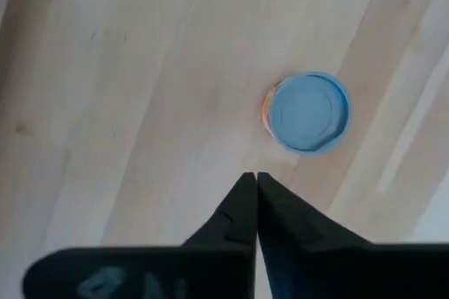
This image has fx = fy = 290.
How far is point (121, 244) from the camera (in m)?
0.260
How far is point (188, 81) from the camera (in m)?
0.237
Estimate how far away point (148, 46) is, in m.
0.230
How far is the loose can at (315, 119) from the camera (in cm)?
22.4
